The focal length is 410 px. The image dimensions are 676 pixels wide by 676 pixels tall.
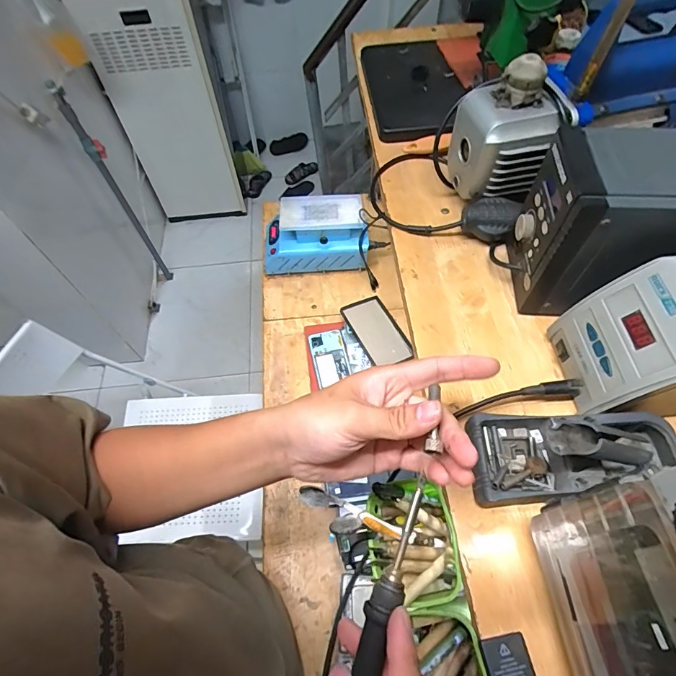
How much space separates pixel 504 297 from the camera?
0.478 metres

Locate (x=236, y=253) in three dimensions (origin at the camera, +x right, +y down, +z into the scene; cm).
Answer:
(-47.1, -39.4, 192.4)

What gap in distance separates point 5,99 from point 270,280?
2.335ft

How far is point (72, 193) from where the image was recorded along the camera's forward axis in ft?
4.638

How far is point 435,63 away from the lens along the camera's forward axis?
0.650 meters

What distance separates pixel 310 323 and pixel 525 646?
703 millimetres

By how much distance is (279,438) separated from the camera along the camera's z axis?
0.299m

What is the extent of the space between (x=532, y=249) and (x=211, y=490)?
0.380 m

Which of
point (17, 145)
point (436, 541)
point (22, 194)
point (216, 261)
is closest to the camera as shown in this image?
point (436, 541)

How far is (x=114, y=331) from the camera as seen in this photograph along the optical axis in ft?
4.792

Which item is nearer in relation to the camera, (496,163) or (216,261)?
(496,163)

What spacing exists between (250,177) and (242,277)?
0.578 m

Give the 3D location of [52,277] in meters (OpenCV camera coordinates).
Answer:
(-0.791, -0.167, 1.147)

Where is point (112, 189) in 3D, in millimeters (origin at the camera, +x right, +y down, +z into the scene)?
(-815, -536, 1499)

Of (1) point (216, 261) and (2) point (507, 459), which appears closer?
(2) point (507, 459)

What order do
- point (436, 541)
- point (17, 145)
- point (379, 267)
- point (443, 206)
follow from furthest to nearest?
point (17, 145) > point (379, 267) > point (443, 206) > point (436, 541)

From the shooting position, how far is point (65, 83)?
48.72 inches

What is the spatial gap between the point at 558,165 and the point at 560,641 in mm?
390

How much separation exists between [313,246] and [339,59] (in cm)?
75.6

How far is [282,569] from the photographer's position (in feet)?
2.238

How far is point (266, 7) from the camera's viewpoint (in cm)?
163.0

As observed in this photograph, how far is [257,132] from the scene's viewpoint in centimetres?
222.2

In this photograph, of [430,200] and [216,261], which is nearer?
[430,200]
